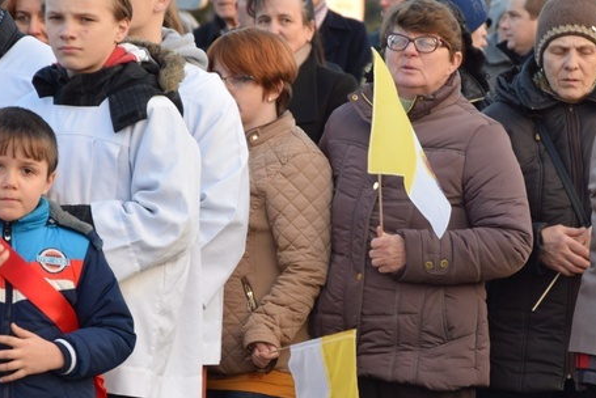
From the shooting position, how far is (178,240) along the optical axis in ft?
26.2

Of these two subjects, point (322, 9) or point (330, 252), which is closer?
point (330, 252)

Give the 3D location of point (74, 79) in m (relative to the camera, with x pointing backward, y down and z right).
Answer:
(-8.11, -0.34, -0.63)

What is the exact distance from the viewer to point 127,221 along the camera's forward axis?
7.84 metres

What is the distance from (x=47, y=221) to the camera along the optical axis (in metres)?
7.56

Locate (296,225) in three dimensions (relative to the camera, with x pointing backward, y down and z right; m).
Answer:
(-9.08, 0.09, 0.00)

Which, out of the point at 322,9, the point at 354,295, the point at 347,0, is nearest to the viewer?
the point at 354,295

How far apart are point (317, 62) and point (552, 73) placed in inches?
82.6

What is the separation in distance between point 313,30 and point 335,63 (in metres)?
3.95

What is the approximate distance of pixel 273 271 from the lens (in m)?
9.23

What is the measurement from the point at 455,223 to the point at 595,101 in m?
0.91

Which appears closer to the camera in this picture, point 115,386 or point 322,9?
point 115,386

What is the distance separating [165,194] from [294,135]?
1551 mm

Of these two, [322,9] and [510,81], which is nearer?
[510,81]

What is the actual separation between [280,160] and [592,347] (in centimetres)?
151

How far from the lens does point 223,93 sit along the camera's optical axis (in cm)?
884

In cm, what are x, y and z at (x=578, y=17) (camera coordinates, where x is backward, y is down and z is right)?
(-966, -62, 95)

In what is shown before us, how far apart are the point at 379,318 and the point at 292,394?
1.77 feet

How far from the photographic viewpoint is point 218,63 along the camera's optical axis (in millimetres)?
9498

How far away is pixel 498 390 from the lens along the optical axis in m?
9.36

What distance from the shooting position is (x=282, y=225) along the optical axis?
909 centimetres

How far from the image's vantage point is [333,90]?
1127 centimetres

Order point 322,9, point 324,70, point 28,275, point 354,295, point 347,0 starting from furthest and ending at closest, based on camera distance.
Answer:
point 347,0
point 322,9
point 324,70
point 354,295
point 28,275
